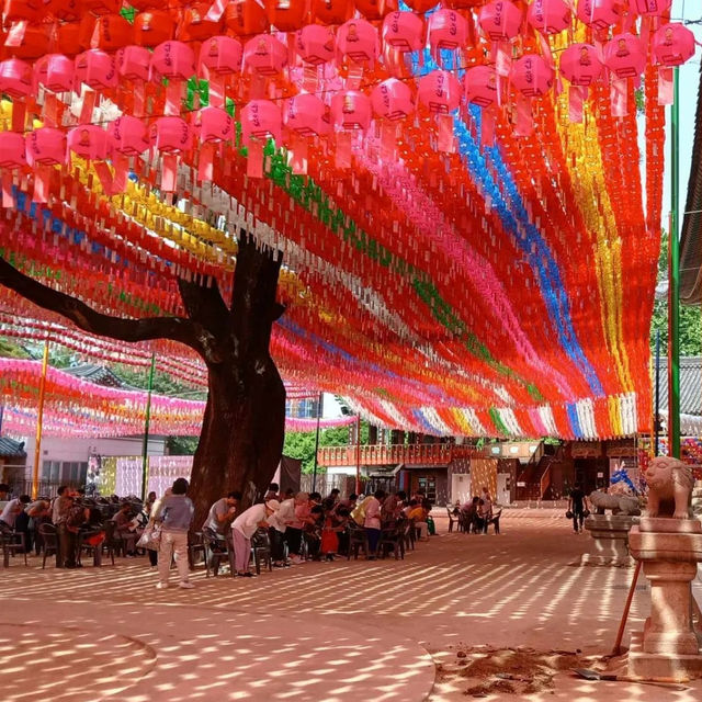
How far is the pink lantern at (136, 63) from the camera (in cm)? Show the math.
Endpoints: (134, 45), (134, 80)
True span ~ 19.5 cm
Span in pixels = 80 - 45 = 35 px
Focal length ~ 930 px
Distance from the camera = focal length * true span / span in pixels = 930 * 19.5 / 35 = 518.1 cm
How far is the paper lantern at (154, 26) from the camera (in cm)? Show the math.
Endpoints: (134, 28), (175, 28)
True span ~ 22.4 cm
Span in pixels = 175 - 134 = 41 px
Distance from the camera = focal length * true span / span in pixels = 930 * 22.4 / 41 = 508.1 cm
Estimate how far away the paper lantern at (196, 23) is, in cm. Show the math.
Endpoints: (177, 28), (221, 28)
True span ~ 24.1 cm
Span in pixels = 221 - 177 = 44 px
Distance from the camera = focal length * true span / span in pixels = 930 * 24.1 / 44 = 509.4 cm
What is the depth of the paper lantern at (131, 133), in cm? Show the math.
Endpoints: (129, 115), (129, 156)
True span ~ 25.2 cm
Span in pixels = 156 - 115 = 41 px
Distance from the camera = focal length * true span / span in pixels = 930 * 25.2 / 41 = 571.6 cm
